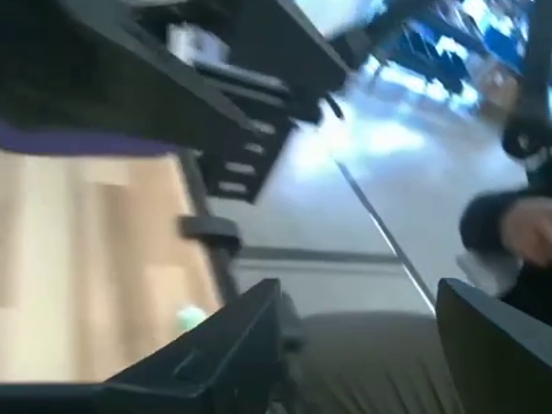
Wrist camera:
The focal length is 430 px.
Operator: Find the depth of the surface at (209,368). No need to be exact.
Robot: 61 mm
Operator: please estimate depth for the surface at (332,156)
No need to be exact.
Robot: 2874 mm
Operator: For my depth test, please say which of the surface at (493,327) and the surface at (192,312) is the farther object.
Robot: The surface at (192,312)
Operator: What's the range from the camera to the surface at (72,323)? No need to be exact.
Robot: 299 mm
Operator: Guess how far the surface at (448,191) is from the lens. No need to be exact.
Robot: 3308 mm
